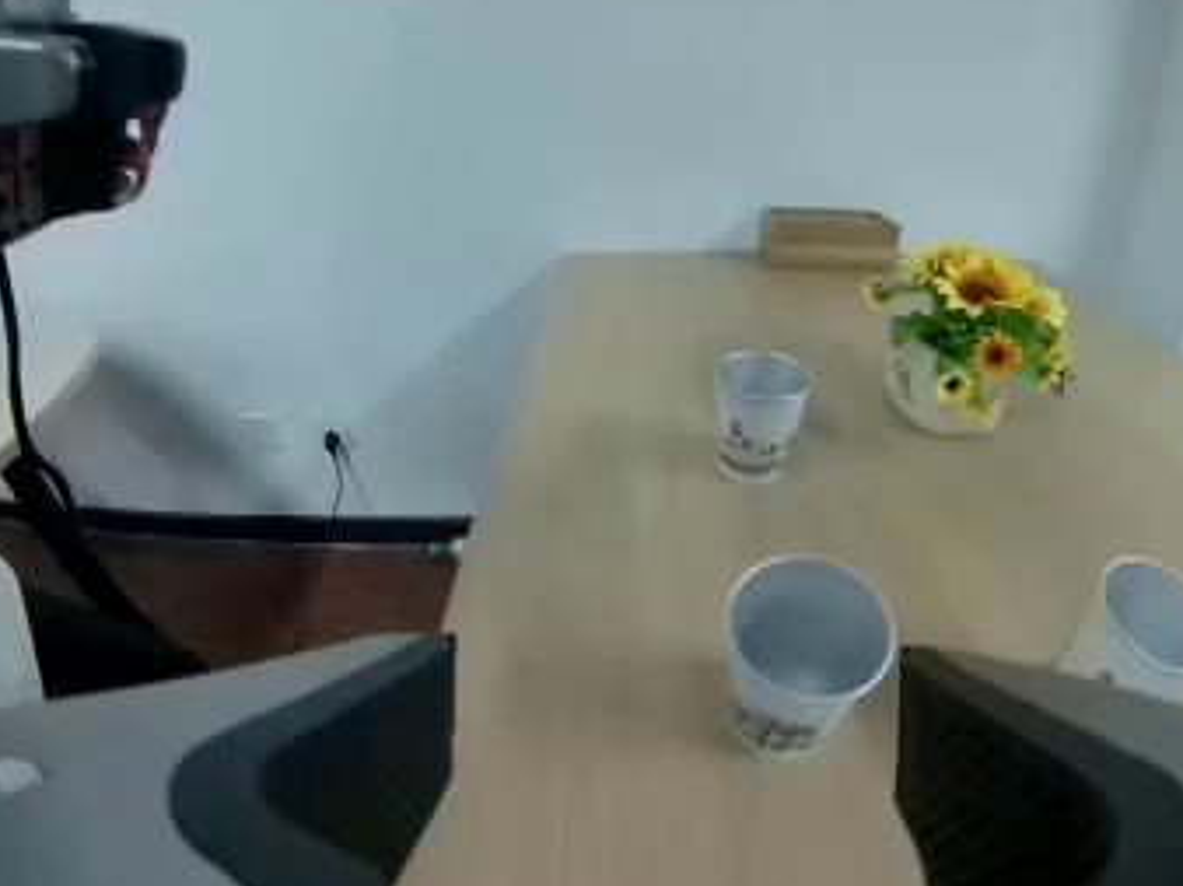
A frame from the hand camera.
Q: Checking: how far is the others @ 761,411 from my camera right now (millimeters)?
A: 385 mm
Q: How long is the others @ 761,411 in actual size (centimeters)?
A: 9.8 cm
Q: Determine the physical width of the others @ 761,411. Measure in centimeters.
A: 6.6 cm
